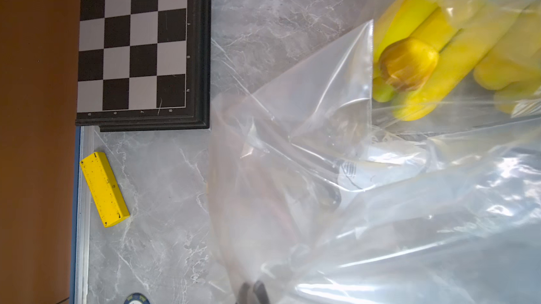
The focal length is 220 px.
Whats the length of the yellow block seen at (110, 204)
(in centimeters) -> 9.2 cm
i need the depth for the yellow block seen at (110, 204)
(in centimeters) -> 28.2 cm
